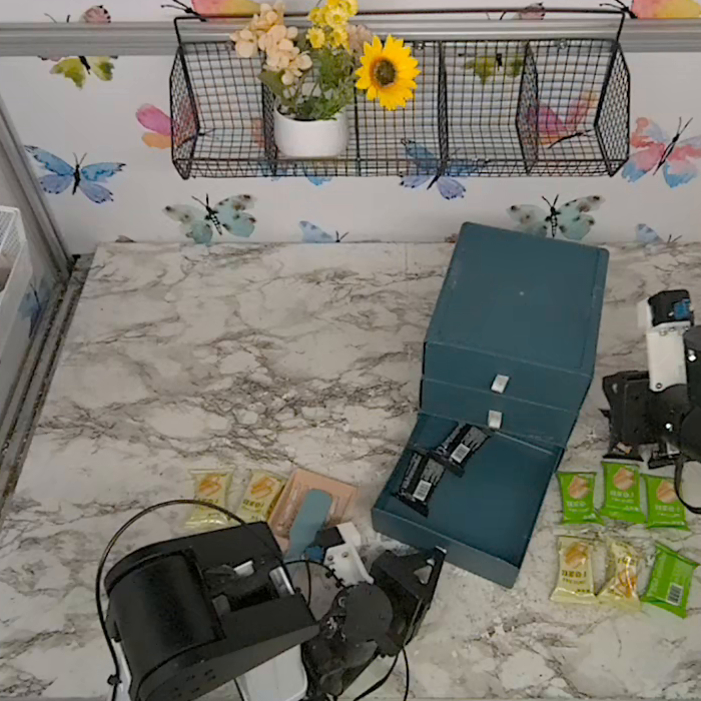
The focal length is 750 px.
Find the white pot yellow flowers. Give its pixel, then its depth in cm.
(319, 60), 86.9 cm
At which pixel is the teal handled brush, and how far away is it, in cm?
(312, 517), 93.4 cm
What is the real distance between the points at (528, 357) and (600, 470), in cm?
25.1
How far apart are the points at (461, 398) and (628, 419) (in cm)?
22.8
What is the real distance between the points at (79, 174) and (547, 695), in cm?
95.6
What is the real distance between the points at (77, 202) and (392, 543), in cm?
71.4
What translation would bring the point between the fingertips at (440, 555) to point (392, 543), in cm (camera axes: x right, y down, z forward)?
-5.6, -0.3, 3.8
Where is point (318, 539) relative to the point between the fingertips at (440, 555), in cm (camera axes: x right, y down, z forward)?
-14.0, -2.5, -2.4
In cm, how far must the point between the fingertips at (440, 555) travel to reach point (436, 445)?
15.0
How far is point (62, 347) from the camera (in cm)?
113.4
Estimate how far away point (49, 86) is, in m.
1.022
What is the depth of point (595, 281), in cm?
89.3
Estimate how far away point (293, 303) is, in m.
1.167
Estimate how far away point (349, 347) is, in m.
1.117
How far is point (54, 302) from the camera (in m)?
1.235
